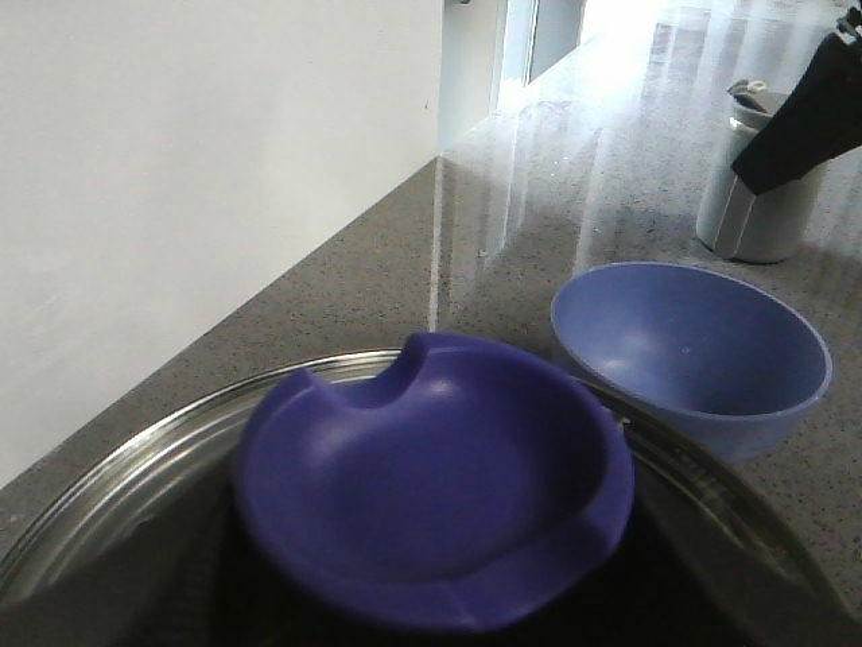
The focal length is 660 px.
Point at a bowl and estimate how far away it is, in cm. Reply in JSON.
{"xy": [692, 344], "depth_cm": 42.6}
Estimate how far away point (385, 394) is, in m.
0.12
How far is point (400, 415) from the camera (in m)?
0.12
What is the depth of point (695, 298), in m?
0.43
